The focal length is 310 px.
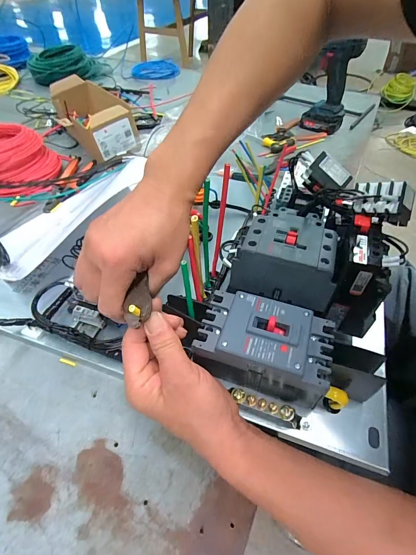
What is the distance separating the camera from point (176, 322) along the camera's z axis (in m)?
0.29

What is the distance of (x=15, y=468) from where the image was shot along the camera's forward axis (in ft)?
0.96

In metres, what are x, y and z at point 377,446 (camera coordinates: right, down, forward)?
(0.160, 0.159, 0.290)

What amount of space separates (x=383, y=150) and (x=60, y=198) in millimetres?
2124

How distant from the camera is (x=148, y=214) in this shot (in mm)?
267

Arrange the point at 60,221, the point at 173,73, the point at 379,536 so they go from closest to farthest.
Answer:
the point at 379,536
the point at 60,221
the point at 173,73

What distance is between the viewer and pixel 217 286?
0.42 meters

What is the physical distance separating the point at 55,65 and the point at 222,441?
4.007ft

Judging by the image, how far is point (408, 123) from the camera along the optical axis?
7.196 ft

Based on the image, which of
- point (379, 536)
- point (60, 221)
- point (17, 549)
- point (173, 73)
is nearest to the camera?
point (379, 536)

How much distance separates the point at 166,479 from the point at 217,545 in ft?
0.21

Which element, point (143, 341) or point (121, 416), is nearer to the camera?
point (143, 341)

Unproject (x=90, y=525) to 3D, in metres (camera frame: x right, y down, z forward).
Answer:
(-0.100, 0.211, 0.262)

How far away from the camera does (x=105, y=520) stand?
26.4 cm

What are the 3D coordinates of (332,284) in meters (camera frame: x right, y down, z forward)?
(0.124, 0.007, 0.306)

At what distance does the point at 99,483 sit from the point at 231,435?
13.6 centimetres

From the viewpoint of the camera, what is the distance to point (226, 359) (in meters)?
0.30

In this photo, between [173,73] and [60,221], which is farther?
[173,73]

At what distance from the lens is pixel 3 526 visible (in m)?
0.26

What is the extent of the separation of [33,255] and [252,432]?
0.41 metres

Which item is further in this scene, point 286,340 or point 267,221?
point 267,221

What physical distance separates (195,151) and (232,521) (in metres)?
0.33

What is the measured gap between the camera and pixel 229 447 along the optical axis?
0.819ft
